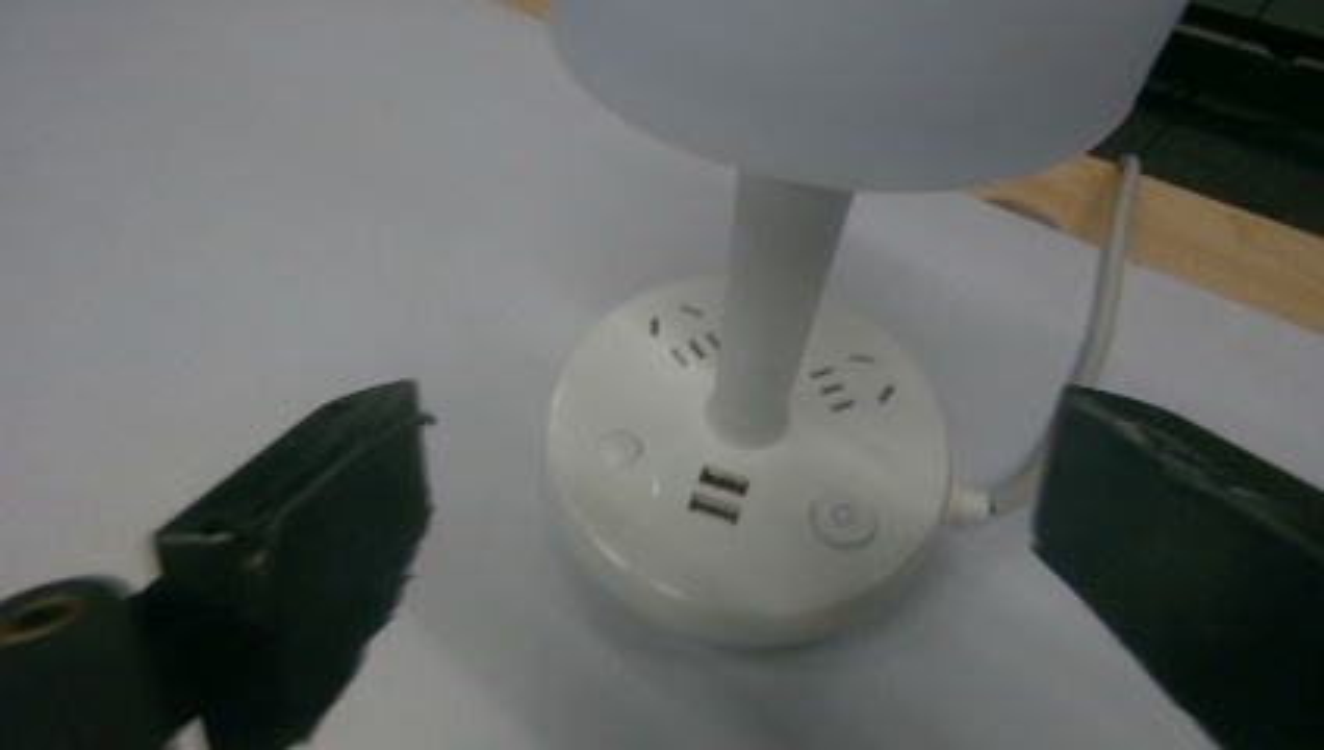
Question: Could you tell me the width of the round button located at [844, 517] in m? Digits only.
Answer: 0.016

